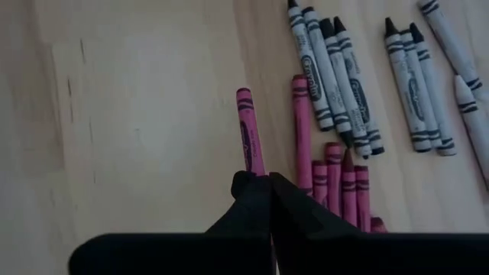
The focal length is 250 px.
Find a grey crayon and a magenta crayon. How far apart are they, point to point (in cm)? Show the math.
Grey crayon: pixel (406, 37), depth ≈ 16.3 cm
Magenta crayon: pixel (361, 169), depth ≈ 15.3 cm
Offset across the image ≈ 9.2 cm
Depth offset = 16.3 - 15.3 = 1.0 cm
Straight-line distance = √(offset across the image² + depth offset²) = √(9.2² + 1.0²) = 9.3 cm
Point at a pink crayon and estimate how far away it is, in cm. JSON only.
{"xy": [299, 80], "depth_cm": 15.2}
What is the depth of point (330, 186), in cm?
14.8
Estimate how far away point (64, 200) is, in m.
0.136
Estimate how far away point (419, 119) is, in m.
0.161
